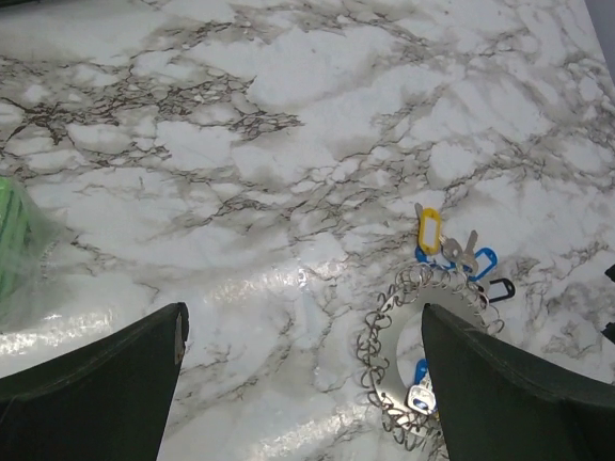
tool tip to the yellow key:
29.2 cm
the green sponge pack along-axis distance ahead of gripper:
7.5 cm
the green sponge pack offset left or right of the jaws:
Left by 16.1 cm
